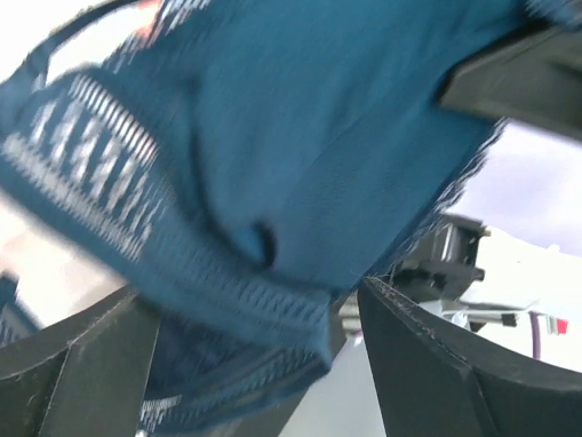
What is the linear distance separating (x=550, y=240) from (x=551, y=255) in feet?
1.127

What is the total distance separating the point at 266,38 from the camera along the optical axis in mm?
114

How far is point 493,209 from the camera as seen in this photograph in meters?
0.744

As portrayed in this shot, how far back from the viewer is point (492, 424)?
0.063m

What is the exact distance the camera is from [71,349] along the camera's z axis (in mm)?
81

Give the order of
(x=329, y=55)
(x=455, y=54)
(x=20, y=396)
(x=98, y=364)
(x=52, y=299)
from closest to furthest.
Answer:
(x=20, y=396) < (x=98, y=364) < (x=329, y=55) < (x=455, y=54) < (x=52, y=299)

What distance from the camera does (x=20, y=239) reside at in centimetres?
24.4

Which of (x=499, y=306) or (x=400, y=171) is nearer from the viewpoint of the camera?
(x=400, y=171)

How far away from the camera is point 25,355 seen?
0.254 ft

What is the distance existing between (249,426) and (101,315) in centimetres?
34.3

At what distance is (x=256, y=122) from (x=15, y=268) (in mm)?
196

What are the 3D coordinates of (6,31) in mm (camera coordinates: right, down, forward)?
(-159, -105, 241)

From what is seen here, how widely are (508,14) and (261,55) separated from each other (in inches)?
3.43

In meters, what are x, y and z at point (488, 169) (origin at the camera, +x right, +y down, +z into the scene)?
(0.303, -0.074, 0.708)

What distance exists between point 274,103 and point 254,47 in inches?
0.62

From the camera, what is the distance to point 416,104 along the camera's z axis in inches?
6.07

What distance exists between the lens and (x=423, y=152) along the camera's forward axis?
16.5 centimetres

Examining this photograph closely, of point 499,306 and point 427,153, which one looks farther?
point 499,306

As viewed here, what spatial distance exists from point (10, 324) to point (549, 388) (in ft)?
0.756

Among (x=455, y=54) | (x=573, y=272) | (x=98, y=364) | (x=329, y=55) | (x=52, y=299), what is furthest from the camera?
(x=573, y=272)

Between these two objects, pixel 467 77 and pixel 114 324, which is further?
pixel 467 77

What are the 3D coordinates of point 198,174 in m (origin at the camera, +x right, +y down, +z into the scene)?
(-0.024, -0.011, 0.116)

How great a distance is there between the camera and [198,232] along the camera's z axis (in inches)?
4.91
